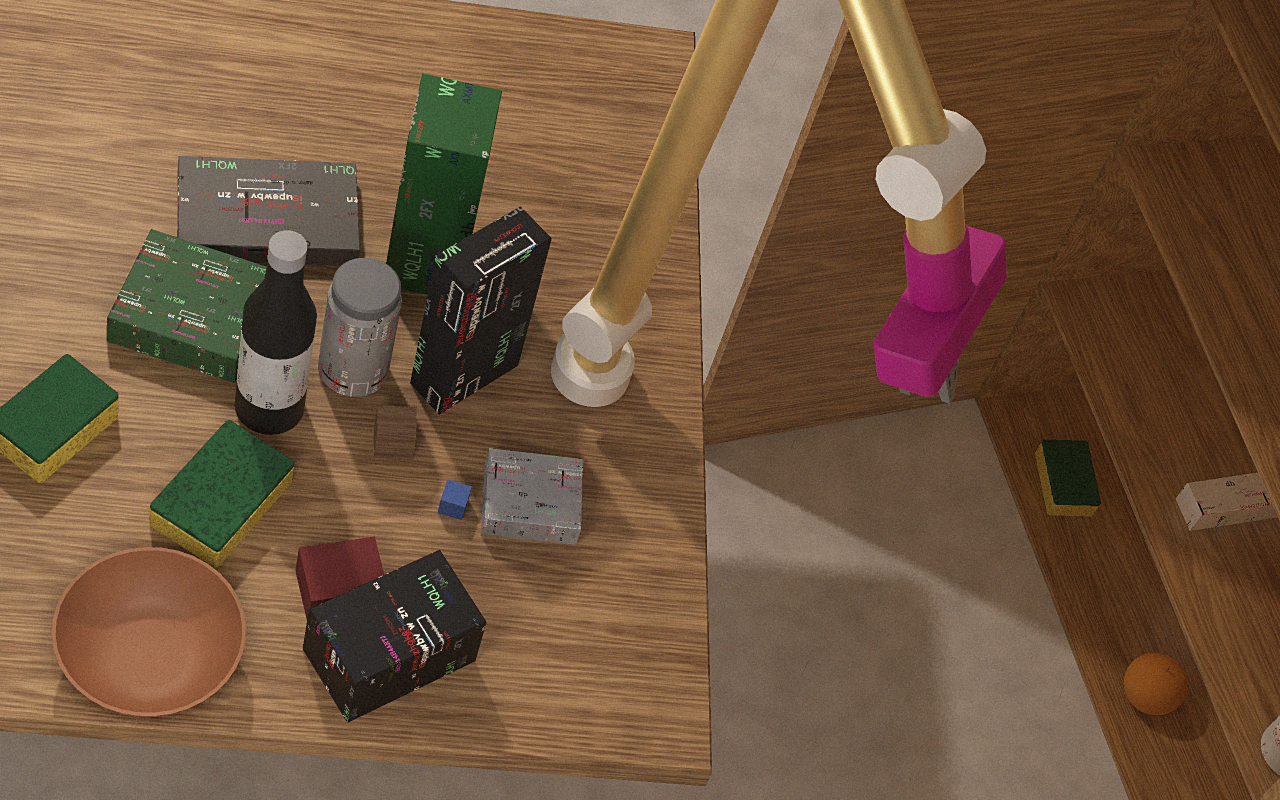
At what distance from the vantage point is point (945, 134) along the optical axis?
1.646 metres

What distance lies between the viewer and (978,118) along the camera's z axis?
253.8 cm

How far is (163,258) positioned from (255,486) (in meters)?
0.242

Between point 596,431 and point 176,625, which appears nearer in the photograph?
point 176,625

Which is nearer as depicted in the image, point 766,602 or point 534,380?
point 534,380

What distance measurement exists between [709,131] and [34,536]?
648 millimetres

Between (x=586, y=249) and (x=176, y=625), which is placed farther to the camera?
(x=586, y=249)

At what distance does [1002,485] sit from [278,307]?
135.0 centimetres

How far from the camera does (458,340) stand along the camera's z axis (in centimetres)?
200.7

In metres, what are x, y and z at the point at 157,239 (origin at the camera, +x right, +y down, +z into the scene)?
(-0.424, -0.141, 2.098)

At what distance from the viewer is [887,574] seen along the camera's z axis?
2.919 m

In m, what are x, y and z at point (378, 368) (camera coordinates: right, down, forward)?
(-0.226, -0.027, 2.060)

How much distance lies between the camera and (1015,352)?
3007 mm

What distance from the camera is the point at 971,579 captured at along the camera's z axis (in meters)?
2.938

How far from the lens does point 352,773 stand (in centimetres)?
264.0

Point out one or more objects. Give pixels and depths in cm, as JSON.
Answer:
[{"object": "bowl", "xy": [148, 631], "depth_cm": 192.4}]

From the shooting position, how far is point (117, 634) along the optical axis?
1.918m

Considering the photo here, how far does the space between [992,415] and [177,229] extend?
1.286 m
